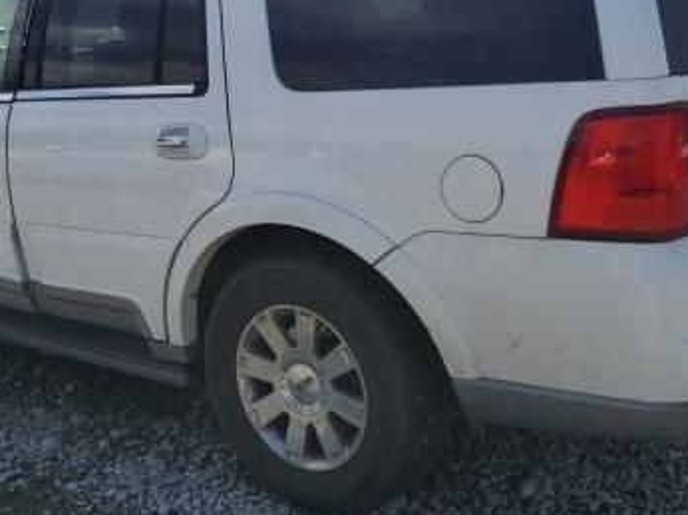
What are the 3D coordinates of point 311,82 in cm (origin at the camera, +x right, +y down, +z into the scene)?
(-10, -52, 288)

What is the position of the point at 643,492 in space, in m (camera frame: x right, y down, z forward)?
(0.98, 0.77, 3.22)

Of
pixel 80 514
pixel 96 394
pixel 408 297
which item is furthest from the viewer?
pixel 96 394

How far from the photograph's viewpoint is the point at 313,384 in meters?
3.05

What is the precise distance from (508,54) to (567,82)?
0.62 ft

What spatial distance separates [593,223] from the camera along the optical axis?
2.44 metres

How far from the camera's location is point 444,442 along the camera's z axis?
2.98 m

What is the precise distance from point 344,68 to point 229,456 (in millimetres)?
1590

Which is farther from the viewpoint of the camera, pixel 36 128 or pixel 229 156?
pixel 36 128

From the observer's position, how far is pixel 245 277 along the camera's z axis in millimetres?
3082

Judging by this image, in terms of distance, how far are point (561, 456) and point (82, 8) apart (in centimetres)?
239

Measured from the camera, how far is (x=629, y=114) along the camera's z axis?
2.38 meters

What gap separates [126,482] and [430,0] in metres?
2.02

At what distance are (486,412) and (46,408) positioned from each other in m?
2.22

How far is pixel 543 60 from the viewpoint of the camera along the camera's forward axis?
2488 mm

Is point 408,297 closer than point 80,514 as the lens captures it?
Yes

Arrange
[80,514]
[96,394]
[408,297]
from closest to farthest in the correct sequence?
[408,297], [80,514], [96,394]

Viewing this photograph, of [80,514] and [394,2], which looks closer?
[394,2]

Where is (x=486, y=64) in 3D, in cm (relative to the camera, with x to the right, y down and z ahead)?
(38, -51, 257)

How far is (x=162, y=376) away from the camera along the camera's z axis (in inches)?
134

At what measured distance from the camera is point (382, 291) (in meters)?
2.89

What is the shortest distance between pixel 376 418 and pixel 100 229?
1.26 m

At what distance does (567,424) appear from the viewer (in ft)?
8.64
